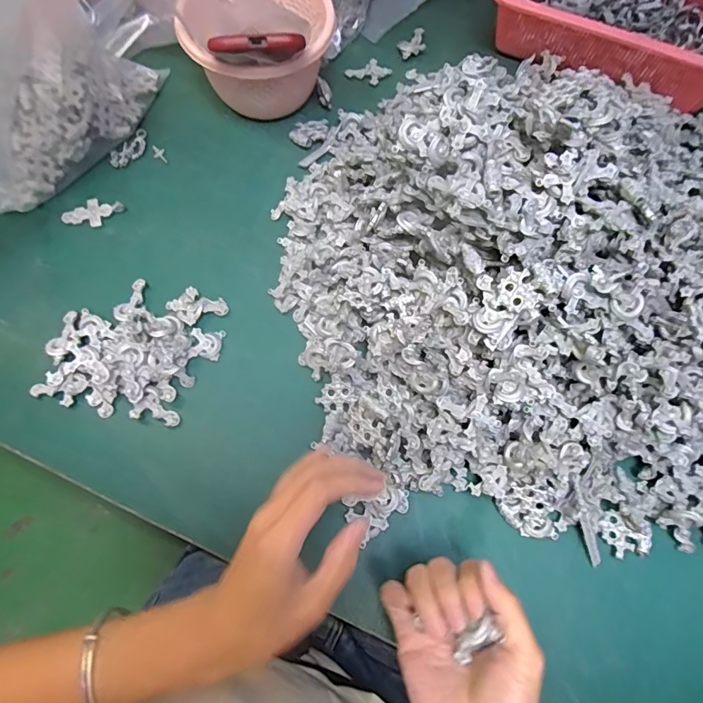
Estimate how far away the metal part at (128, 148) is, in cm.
48.9
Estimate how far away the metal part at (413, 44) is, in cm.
55.1
